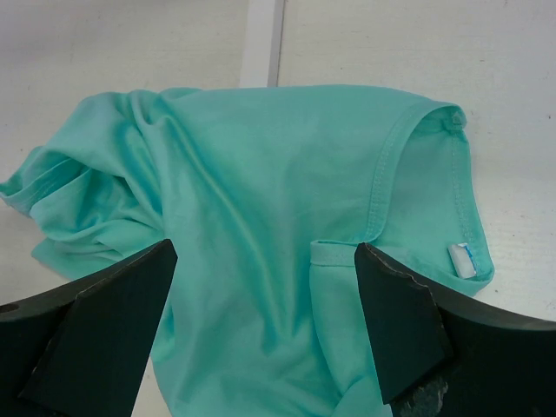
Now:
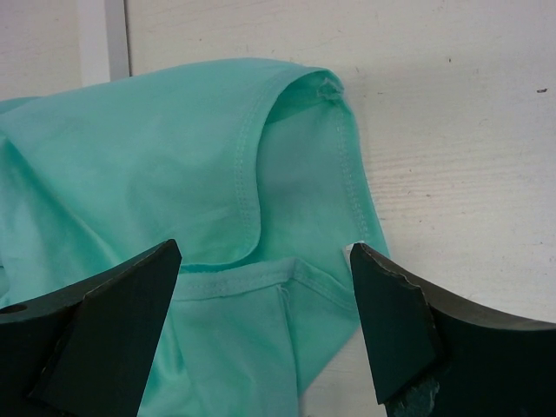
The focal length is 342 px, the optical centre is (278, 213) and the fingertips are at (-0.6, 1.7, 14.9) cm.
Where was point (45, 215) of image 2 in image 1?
[199, 185]
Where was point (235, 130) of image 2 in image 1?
[382, 139]
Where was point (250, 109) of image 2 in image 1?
[396, 125]
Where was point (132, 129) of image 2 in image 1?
[294, 123]
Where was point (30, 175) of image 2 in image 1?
[185, 150]
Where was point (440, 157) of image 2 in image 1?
[535, 189]
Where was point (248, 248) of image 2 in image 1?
[372, 235]
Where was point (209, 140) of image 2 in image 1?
[360, 142]
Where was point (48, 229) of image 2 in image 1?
[201, 196]
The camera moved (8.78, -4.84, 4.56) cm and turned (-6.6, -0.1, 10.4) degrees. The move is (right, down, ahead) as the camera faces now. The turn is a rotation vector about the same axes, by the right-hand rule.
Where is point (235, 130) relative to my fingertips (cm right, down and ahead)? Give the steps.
Same point in image 1: (382, 139)
Lens distortion: small
Corrected for the turn = (382, 139) rotated by (6.6, 0.1, -10.4) degrees = (367, 78)
Parallax in x = 367 - 235 = 132 px
Pixels from centre = 367 - 278 = 89 px
Depth = (focal length * move right - pixels from centre * move ahead) / parallax = (342 * 8.78 - 89 * 4.56) / 132 = (3002.76 - 405.84) / 132 = 2596.92 / 132 = 19.7 cm
Right of the camera = (x - centre x) * depth / focal length = (235 - 278) * 19.7 / 342 = -2.5 cm
Down from the camera = (y - centre y) * depth / focal length = (130 - 213) * 19.7 / 342 = -4.8 cm
Offset = (right, down, depth) - fingertips = (-2.5, -4.8, 19.7) - (-0.6, 1.7, 14.9) = (-1.9, -6.5, 4.8) cm
If I closed now, would that point be between the fingertips? no
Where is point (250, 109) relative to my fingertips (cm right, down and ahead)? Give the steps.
Same point in image 1: (396, 125)
Lens distortion: small
Corrected for the turn = (396, 125) rotated by (6.6, 0.1, -10.4) degrees = (379, 61)
Parallax in x = 379 - 250 = 129 px
Pixels from centre = 379 - 278 = 101 px
Depth = (focal length * move right - pixels from centre * move ahead) / parallax = (342 * 8.78 - 101 * 4.56) / 129 = (3002.76 - 460.56) / 129 = 2542.2 / 129 = 19.7 cm
Right of the camera = (x - centre x) * depth / focal length = (250 - 278) * 19.7 / 342 = -1.6 cm
Down from the camera = (y - centre y) * depth / focal length = (109 - 213) * 19.7 / 342 = -6.0 cm
Offset = (right, down, depth) - fingertips = (-1.6, -6.0, 19.7) - (-0.6, 1.7, 14.9) = (-1.0, -7.7, 4.8) cm
If I closed now, would that point be between the fingertips? no
